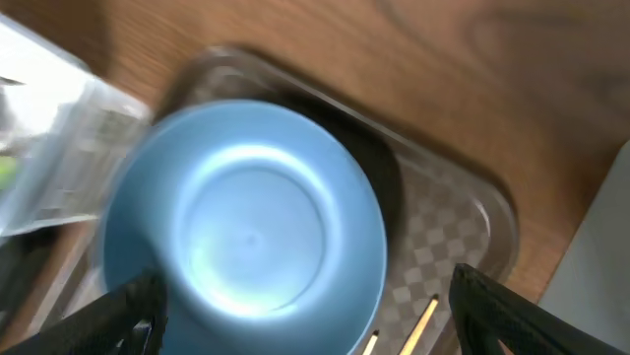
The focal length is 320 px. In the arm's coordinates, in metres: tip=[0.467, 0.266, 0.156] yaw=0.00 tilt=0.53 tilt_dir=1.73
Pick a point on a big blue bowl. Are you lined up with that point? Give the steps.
Big blue bowl: at (246, 227)
Where the gripper would land: (331, 239)
Error right in the image ≈ -0.069 m
Error up in the image ≈ 0.008 m
Image right, in the arm's axes = (cos(yaw), sin(yaw)) = (cos(0.00), sin(0.00)) = (1.000, 0.000)
Image up, in the arm's axes = (-sin(yaw), cos(yaw)) = (0.000, 1.000)
Move = error right × image right + error up × image up = -0.069 × (1.000, 0.000) + 0.008 × (0.000, 1.000) = (-0.069, 0.008) m
New position = tip + move = (0.467, 0.266) + (-0.069, 0.008) = (0.398, 0.274) m
Length of the move = √((-0.069)² + 0.008²) = 0.069 m
Lined up (within 0.02 m)? 0.069 ≥ 0.02, so no
